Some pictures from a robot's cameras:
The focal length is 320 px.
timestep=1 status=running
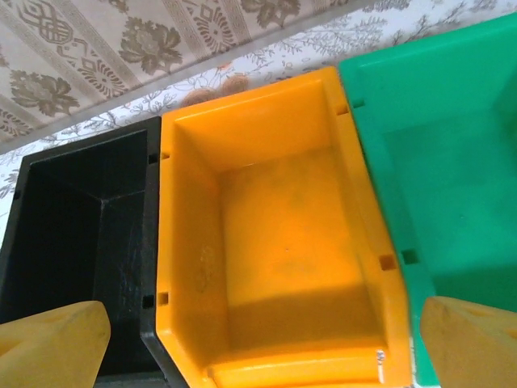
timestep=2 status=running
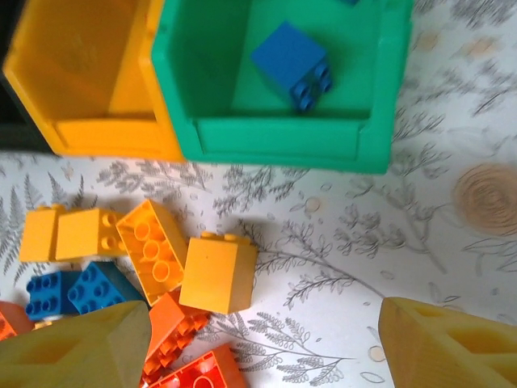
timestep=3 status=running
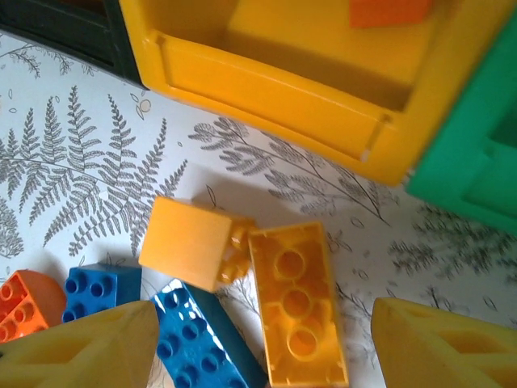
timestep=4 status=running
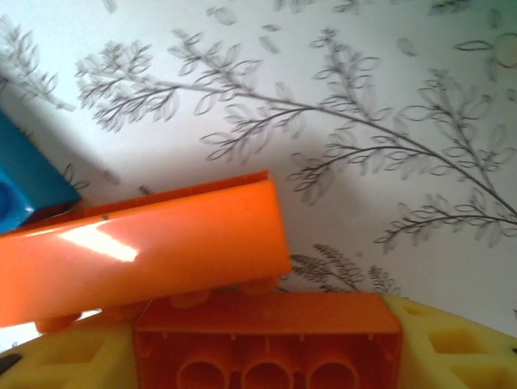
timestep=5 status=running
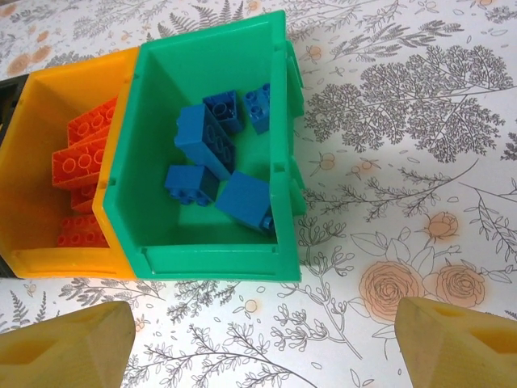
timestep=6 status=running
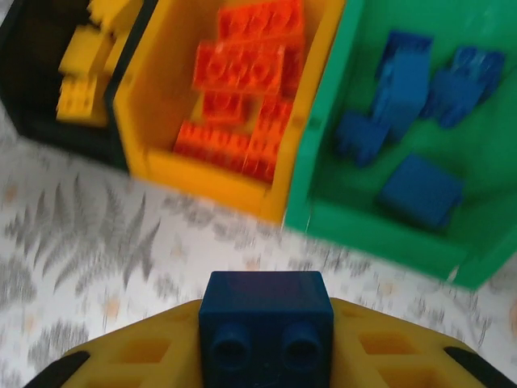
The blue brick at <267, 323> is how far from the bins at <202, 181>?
about 157 mm
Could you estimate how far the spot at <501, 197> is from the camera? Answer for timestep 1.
about 210 mm
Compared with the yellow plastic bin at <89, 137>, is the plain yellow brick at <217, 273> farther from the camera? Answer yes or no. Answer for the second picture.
no
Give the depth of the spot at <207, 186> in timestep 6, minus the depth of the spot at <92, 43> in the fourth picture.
133 mm
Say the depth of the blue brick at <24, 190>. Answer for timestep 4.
about 77 mm
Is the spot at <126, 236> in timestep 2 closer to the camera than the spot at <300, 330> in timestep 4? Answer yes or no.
no
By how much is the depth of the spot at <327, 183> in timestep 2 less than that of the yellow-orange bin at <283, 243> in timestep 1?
41 mm
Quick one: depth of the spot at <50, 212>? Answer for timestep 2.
about 232 mm
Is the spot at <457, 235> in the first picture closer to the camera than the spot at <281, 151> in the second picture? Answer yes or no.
no
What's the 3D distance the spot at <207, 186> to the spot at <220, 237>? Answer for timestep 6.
about 50 mm
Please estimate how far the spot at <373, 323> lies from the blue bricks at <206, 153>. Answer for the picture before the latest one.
about 162 mm
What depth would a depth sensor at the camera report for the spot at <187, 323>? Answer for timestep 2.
about 180 mm
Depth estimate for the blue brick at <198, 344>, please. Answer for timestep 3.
about 141 mm
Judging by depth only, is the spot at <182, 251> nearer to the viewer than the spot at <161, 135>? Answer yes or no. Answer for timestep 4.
yes
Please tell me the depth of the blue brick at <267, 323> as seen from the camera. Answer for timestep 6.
about 72 mm
